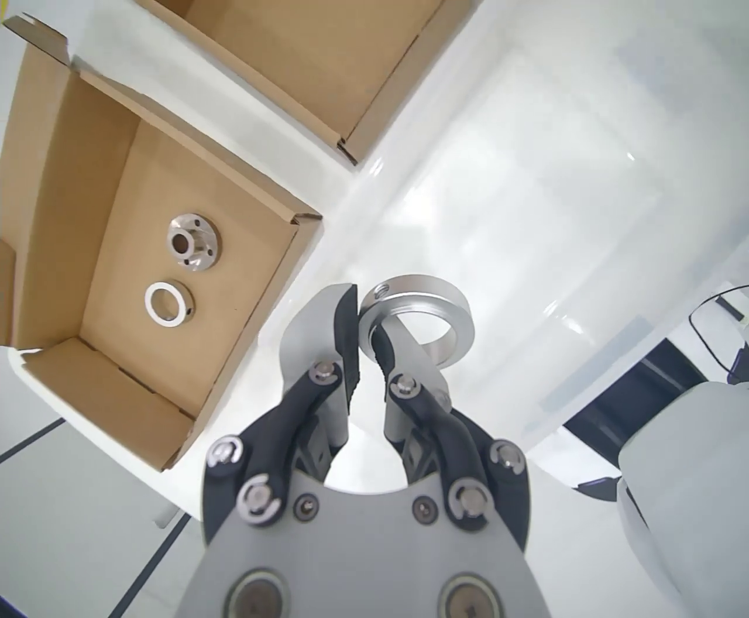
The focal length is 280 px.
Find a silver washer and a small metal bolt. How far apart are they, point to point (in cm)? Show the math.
Silver washer: at (193, 241), depth ≈ 25.9 cm
Small metal bolt: at (425, 511), depth ≈ 5.9 cm
Difference in the image plane ≈ 20.6 cm
Depth difference = 25.9 - 5.9 = 20.0 cm
Total distance = √(difference in the image plane² + depth difference²) = √(20.6² + 20.0²) = 28.7 cm
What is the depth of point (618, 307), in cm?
24.1
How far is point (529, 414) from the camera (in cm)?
28.7
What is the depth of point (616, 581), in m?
0.967
